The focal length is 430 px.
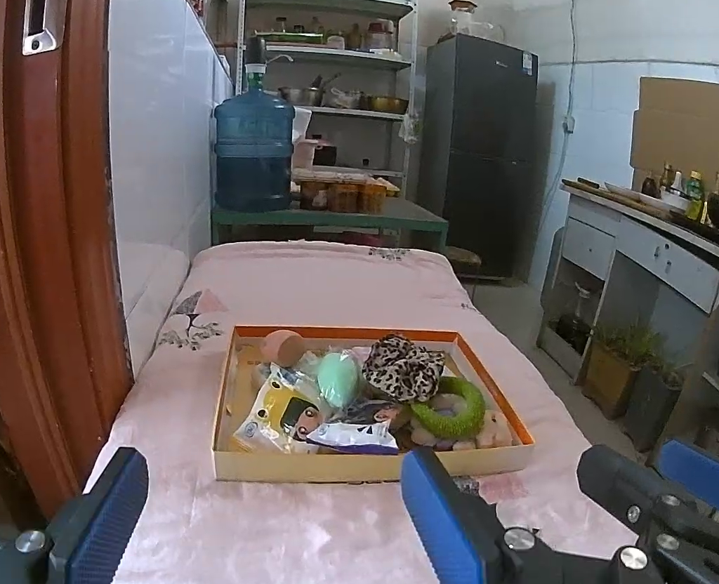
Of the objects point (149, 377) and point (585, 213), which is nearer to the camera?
point (149, 377)

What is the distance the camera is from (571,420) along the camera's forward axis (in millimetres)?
475

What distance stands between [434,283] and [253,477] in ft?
1.971

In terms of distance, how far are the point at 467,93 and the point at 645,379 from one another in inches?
68.56

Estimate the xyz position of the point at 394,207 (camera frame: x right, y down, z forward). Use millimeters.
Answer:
(143, -327, 1655)

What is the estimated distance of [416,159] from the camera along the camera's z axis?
2.623m

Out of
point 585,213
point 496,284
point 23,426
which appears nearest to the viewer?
point 23,426

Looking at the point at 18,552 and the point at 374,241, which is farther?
the point at 374,241

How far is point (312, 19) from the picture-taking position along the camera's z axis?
2342mm

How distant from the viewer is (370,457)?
1.105 ft

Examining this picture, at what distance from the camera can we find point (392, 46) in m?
2.455

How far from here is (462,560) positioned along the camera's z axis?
0.074 metres

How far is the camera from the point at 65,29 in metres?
0.250

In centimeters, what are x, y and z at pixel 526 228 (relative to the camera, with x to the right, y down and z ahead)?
(110.4, -42.7, 265.8)

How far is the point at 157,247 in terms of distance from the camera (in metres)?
0.588

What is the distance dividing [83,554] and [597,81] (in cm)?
269.6

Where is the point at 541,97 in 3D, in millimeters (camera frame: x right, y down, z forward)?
(1242, -1281, 2468)

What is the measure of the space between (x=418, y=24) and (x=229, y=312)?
2614mm

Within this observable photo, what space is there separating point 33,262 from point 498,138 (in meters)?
2.525

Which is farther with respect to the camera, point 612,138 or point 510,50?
point 510,50

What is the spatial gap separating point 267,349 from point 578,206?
1.600 m

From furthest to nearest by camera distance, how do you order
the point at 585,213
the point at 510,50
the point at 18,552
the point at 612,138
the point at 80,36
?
1. the point at 510,50
2. the point at 612,138
3. the point at 585,213
4. the point at 80,36
5. the point at 18,552

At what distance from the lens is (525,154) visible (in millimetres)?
2457
